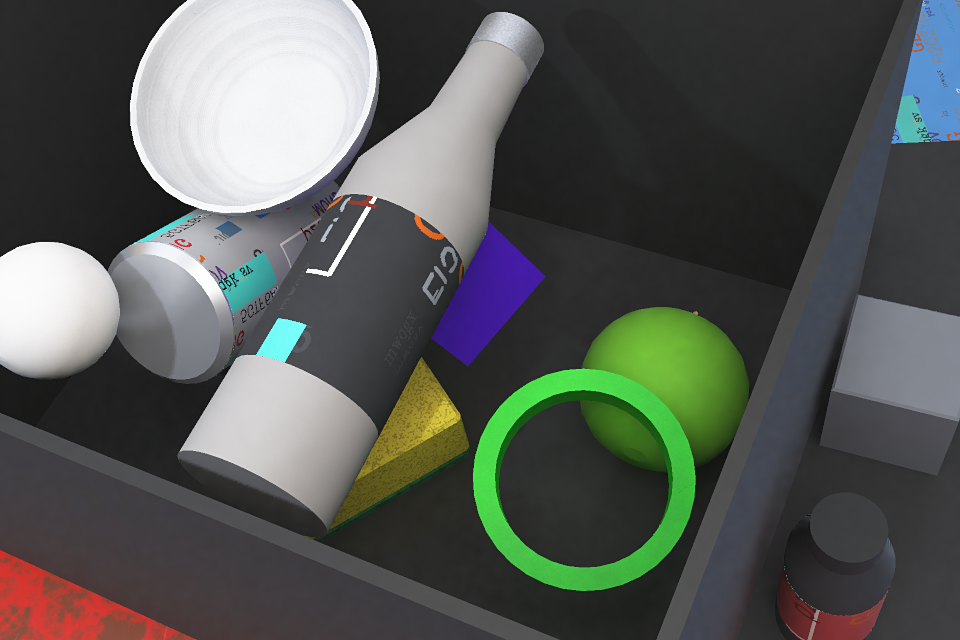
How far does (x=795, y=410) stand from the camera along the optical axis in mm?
474

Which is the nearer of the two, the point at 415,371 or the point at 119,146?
the point at 415,371

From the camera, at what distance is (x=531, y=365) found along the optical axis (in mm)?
642

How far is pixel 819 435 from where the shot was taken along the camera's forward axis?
1.967 ft

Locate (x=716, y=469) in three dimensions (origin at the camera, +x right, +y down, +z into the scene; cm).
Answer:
(11.8, 7.5, 59.4)

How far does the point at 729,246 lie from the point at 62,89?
0.358 metres

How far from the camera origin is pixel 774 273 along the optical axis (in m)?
0.641

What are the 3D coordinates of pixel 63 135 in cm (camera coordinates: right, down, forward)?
(-21.7, -9.6, 61.8)

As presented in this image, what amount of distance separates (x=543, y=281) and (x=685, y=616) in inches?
14.00

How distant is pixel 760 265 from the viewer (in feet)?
2.101

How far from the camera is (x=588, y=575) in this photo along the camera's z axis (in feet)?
1.634

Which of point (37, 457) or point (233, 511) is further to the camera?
point (37, 457)

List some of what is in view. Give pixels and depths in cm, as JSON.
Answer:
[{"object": "bowl", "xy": [254, 101], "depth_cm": 55.8}, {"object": "bottle", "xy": [835, 571], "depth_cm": 47.2}]

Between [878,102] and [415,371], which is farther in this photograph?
[415,371]

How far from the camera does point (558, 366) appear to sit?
0.640 meters

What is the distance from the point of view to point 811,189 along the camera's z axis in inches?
22.63

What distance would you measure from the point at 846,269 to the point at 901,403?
7.7 cm

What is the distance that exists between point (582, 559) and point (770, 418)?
21.1 centimetres
